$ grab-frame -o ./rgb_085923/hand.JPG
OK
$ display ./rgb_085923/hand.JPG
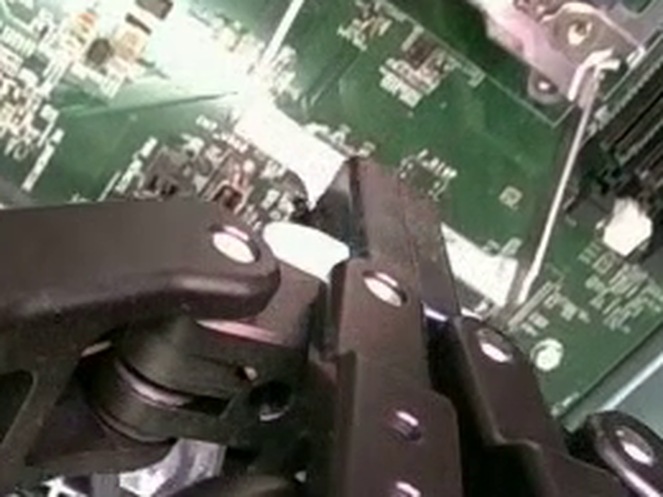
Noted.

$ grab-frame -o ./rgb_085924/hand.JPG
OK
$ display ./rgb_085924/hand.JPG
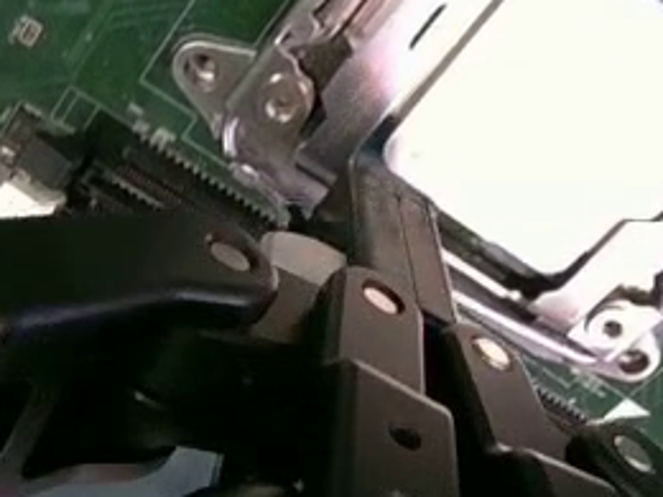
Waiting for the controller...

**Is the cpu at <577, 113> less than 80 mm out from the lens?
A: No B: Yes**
A: No

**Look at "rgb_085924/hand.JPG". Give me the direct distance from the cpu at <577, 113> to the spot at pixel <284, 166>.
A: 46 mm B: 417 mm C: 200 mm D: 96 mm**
A: 46 mm

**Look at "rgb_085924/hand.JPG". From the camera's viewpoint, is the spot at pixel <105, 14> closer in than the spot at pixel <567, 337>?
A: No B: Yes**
B: Yes

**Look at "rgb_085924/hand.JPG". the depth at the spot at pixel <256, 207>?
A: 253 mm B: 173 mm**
B: 173 mm

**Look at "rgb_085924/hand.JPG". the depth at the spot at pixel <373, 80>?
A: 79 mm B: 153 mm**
B: 153 mm

